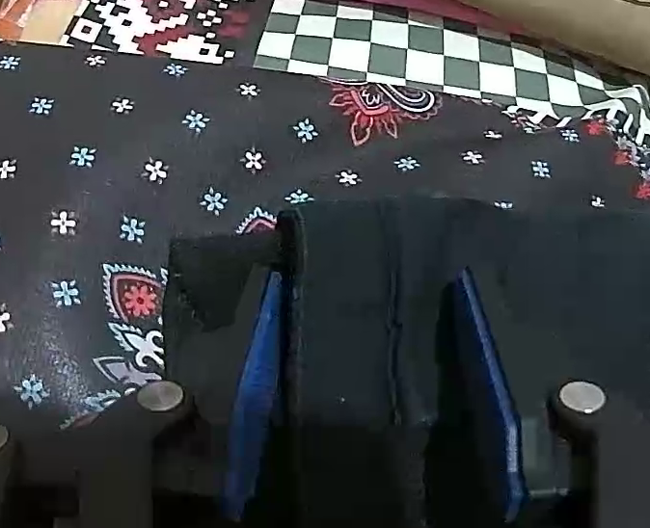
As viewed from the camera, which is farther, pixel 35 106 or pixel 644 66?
pixel 644 66

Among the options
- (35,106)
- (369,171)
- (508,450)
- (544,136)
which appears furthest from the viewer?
(544,136)

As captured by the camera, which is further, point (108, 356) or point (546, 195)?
point (546, 195)

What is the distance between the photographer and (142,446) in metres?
0.074

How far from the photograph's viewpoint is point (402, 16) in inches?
8.81

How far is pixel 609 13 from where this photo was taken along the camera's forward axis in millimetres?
208

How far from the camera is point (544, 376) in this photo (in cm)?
8.8

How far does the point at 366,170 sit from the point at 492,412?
0.093m

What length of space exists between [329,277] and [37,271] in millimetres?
65

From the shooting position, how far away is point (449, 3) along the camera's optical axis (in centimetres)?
21.7

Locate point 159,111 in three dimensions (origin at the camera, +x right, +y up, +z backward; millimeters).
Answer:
(-44, 39, -150)

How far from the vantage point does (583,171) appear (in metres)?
0.178

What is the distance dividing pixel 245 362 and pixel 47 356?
0.046 meters

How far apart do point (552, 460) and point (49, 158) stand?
12.5cm

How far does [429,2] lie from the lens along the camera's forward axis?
0.218 metres

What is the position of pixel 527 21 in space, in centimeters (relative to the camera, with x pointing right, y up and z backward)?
(8.1, 9.5, -21.3)

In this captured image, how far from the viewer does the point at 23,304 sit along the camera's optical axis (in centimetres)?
11.7

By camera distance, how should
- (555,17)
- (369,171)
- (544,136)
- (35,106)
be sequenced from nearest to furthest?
1. (35,106)
2. (369,171)
3. (544,136)
4. (555,17)

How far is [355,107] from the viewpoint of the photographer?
0.174 meters

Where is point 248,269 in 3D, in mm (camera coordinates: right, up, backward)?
(-17, -1, -131)

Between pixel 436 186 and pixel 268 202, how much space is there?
49 millimetres

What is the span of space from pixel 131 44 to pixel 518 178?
145mm

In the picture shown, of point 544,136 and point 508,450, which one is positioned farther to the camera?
point 544,136
